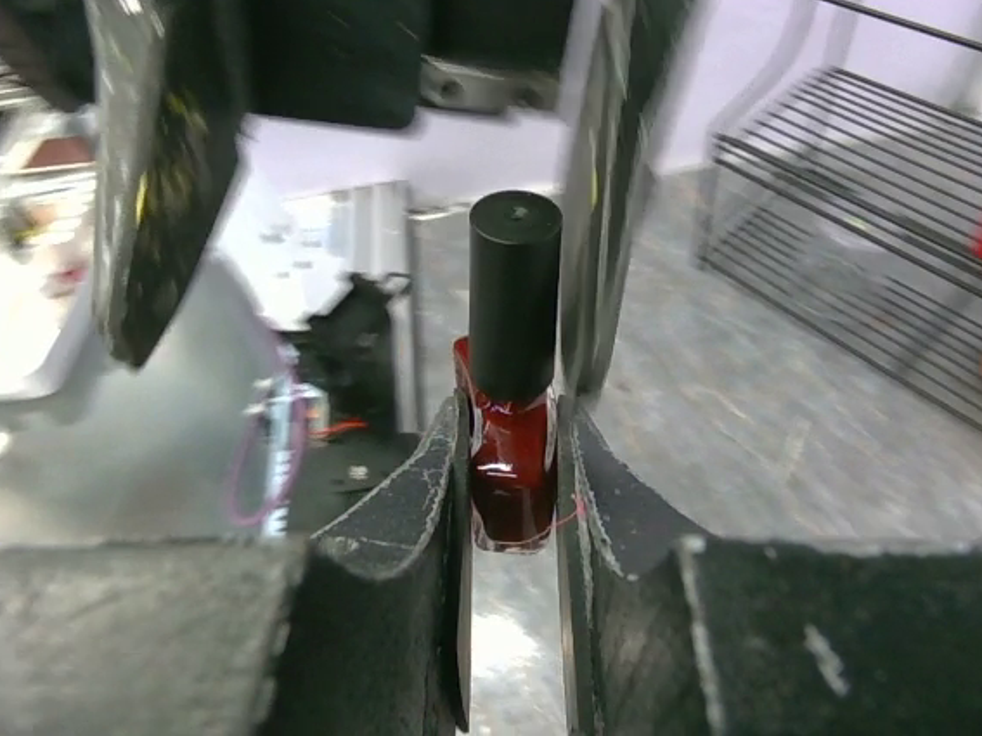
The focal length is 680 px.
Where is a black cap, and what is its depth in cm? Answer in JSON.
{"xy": [515, 224], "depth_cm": 10.3}
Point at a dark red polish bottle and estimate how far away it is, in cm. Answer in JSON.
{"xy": [506, 354], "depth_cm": 11.4}
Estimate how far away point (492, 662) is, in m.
0.49
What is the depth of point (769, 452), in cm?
57.0
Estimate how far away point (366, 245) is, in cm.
77.3
